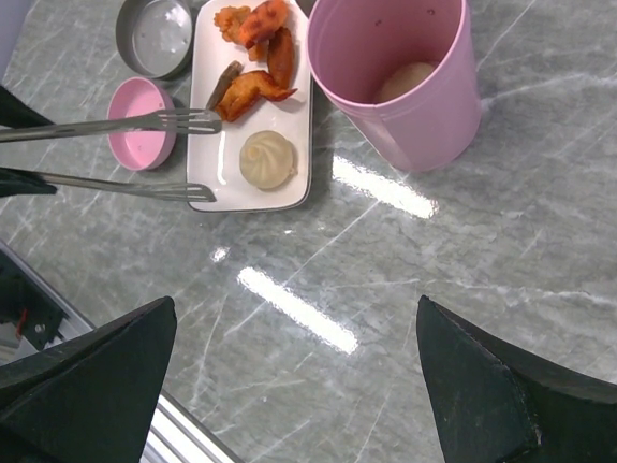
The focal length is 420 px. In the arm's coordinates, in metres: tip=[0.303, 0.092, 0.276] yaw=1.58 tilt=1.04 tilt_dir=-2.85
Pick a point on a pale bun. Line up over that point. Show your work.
Pale bun: pixel (408, 77)
Going straight down, the gripper lands at: (427, 301)
Error right in the picture ≈ -0.010 m
Error up in the picture ≈ 0.211 m
Picture right, in the arm's axes = (cos(yaw), sin(yaw)) = (cos(1.58), sin(1.58)) = (-0.009, 1.000)
Picture up, in the arm's axes = (-sin(yaw), cos(yaw)) = (-1.000, -0.009)
Move = error right × picture right + error up × picture up = -0.010 × (-0.009, 1.000) + 0.211 × (-1.000, -0.009) = (-0.211, -0.012) m
New position = tip + move = (0.303, 0.092) + (-0.211, -0.012) = (0.092, 0.080) m
Distance to move = √((-0.211)² + (-0.012)²) = 0.211 m
Lined up to begin with (within 0.02 m)? 0.211 ≥ 0.02, so no
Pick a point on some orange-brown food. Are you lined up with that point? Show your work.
Orange-brown food: pixel (249, 93)
Going straight down, the gripper lands at: (427, 301)
Error right in the picture ≈ -0.177 m
Error up in the picture ≈ 0.222 m
Picture right, in the arm's axes = (cos(yaw), sin(yaw)) = (cos(1.58), sin(1.58)) = (-0.009, 1.000)
Picture up, in the arm's axes = (-sin(yaw), cos(yaw)) = (-1.000, -0.009)
Move = error right × picture right + error up × picture up = -0.177 × (-0.009, 1.000) + 0.222 × (-1.000, -0.009) = (-0.220, -0.179) m
New position = tip + move = (0.303, 0.092) + (-0.220, -0.179) = (0.083, -0.087) m
Distance to move = √((-0.220)² + (-0.179)²) = 0.284 m
Lined up (within 0.02 m)? 0.284 ≥ 0.02, so no
